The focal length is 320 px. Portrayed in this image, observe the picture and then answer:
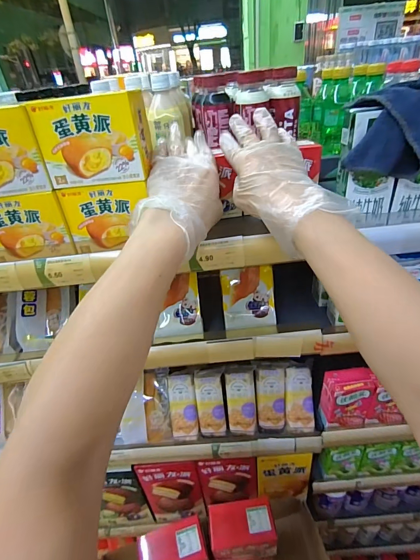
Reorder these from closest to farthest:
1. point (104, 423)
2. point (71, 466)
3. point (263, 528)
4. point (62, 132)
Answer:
point (71, 466)
point (104, 423)
point (62, 132)
point (263, 528)

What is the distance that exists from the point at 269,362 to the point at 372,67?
56.9 centimetres

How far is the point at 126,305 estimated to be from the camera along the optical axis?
24.9cm

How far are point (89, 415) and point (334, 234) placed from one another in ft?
0.77

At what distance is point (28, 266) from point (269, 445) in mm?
480

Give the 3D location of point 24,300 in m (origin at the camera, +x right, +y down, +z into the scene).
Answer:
(-0.295, 0.033, 0.506)

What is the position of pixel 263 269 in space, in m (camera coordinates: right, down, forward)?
(0.087, -0.017, 0.515)

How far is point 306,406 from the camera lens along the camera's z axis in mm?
552

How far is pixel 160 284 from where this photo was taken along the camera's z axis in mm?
274

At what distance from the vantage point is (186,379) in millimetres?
563

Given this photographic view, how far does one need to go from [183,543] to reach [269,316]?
39.1 centimetres

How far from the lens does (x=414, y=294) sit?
0.24m

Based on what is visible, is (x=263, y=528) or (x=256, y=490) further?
(x=256, y=490)

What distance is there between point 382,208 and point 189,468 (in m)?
0.56

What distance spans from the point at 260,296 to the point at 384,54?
152.1 cm

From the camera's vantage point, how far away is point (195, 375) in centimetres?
55.7

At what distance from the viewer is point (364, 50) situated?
146.6 centimetres

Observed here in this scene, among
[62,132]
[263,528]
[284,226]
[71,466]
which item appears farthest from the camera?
[263,528]

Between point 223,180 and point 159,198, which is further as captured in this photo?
point 223,180

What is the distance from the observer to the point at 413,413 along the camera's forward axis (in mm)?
233

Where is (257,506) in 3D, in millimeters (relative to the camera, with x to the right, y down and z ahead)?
(81, 386, 543)

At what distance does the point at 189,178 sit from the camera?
335mm

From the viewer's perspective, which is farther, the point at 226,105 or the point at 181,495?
the point at 181,495
